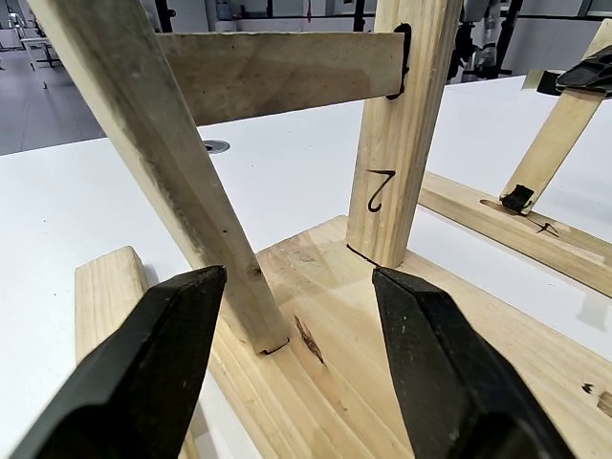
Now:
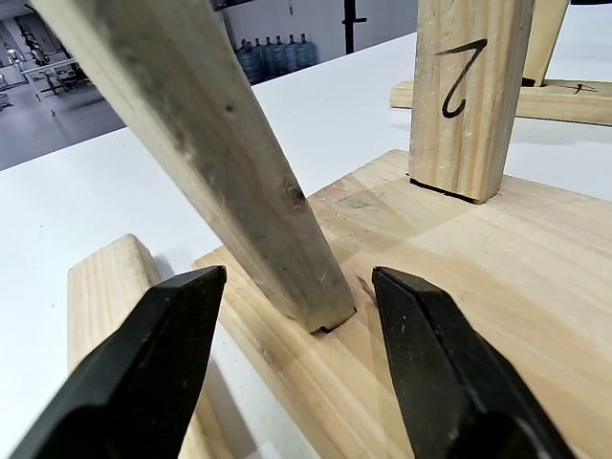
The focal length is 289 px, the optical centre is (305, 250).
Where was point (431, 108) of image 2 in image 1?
[362, 202]
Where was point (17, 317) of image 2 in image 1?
[21, 300]
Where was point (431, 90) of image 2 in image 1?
[362, 190]
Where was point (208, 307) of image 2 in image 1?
on the gripper
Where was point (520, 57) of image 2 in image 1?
[416, 185]
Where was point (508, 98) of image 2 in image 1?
[406, 208]
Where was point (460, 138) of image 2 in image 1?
[377, 226]
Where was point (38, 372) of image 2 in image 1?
[40, 347]
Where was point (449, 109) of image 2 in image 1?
[372, 206]
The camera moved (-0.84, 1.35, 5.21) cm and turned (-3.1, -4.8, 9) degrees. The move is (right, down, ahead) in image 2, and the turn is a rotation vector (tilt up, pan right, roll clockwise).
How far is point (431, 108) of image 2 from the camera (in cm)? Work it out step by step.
Match in image 1: (362, 202)
Lens distortion: small
Without the rotation = (362, 202) rotated by (3.1, 4.8, -9) degrees = (379, 174)
Parallax in y = 174 − 108 = 66 px
Pixels from centre = 174 − 250 = -76 px
Depth = (focal length × move down − pixels from centre × move ahead) / parallax = (289 × 1.35 − (-76) × 5.21) / 66 = (390.15 − (-395.96)) / 66 = 786.11 / 66 = 11.9 cm
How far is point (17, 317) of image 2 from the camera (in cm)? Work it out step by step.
Match in image 1: (21, 300)
Lens distortion: small
Without the rotation = (21, 300) rotated by (3.1, 4.8, -9) degrees = (77, 319)
Parallax in x = 77 − 17 = 60 px
Pixels from centre = 77 − 305 = -228 px
Depth = (focal length × move right − pixels from centre × move ahead) / parallax = (289 × (-0.84) − (-228) × 5.21) / 60 = (-242.76 − (-1187.88)) / 60 = 945.12 / 60 = 15.8 cm
